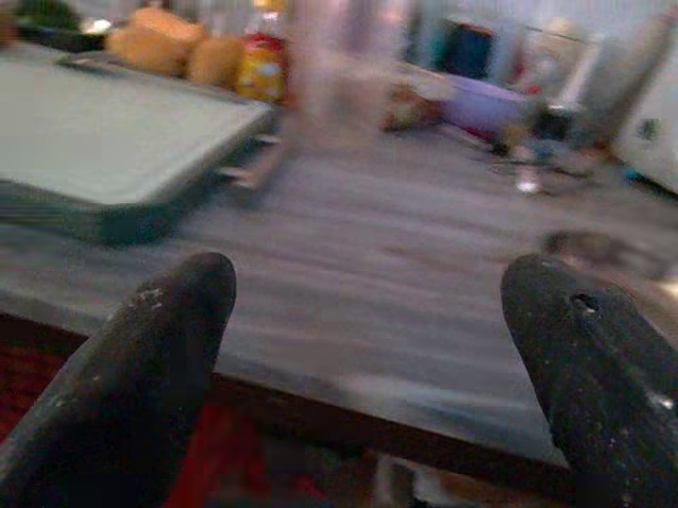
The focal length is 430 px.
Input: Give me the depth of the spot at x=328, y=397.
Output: It's roughly 181 mm from the lens.
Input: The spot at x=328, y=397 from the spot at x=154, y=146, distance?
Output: About 223 mm apart.
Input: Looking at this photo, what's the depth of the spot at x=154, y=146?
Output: It's roughly 303 mm from the lens.
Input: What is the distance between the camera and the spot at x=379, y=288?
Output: Maybe 246 mm.
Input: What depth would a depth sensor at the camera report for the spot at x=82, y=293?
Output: Depth: 197 mm.
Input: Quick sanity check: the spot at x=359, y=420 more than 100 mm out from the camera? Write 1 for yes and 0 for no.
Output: 1
